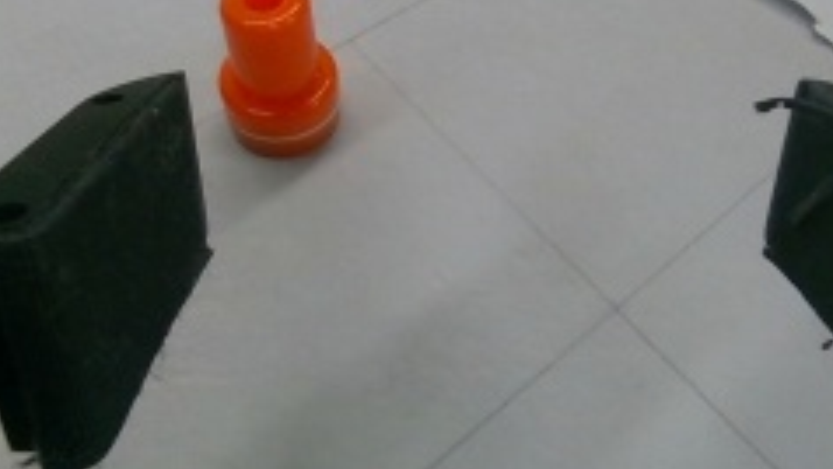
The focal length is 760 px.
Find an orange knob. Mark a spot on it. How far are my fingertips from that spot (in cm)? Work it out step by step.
Where the fingertips would meet: pixel (471, 159), depth ≈ 10.8 cm
Orange knob: pixel (281, 71), depth ≈ 15.1 cm
Forward = object depth - fingertip depth = 15.1 - 10.8 = 4.3 cm
Right of the fingertips ≈ -3.6 cm
Down from the fingertips ≈ -2.0 cm
Total distance = sqrt(forward^2 + right^2 + down^2) = sqrt(4.3^2 + (-3.6)^2 + (-2.0)^2) = 6.0 cm
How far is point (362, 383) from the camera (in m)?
0.14
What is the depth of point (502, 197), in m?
0.17
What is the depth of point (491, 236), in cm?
16.0
